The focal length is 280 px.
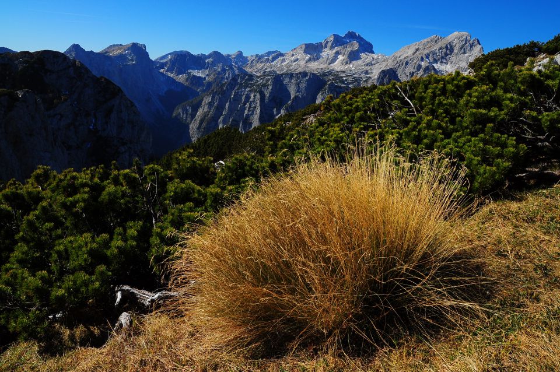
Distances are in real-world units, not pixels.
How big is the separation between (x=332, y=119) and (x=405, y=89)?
231 centimetres

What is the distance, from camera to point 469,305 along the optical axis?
7.41ft

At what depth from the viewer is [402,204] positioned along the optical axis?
8.68 feet

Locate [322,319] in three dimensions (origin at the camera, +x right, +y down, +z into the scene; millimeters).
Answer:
(343, 1066, 2246)

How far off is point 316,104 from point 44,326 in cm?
1518

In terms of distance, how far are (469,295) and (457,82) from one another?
5690mm

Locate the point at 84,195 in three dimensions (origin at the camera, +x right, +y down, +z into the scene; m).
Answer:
(-2.81, 0.14, 4.03)

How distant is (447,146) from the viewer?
14.8 ft

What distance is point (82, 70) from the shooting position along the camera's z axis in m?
78.9

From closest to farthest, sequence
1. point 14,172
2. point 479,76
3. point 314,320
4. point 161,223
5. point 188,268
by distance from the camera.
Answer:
point 314,320 < point 188,268 < point 161,223 < point 479,76 < point 14,172

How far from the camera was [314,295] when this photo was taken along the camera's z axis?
223 cm

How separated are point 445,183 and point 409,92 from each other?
547 cm

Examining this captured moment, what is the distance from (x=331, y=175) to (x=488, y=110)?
13.9ft

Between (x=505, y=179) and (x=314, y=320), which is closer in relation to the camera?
(x=314, y=320)

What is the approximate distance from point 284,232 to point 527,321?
2.00 metres

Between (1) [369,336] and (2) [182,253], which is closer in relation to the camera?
(1) [369,336]

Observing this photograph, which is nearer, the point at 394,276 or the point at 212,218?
the point at 394,276

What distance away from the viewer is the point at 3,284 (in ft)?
10.1

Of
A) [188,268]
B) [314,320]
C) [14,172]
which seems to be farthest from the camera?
[14,172]

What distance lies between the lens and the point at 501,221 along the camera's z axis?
373 centimetres

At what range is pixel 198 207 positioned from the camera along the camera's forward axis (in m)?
4.51

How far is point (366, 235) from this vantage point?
7.83 ft

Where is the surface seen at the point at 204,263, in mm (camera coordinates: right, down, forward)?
(-743, 766, 2764)
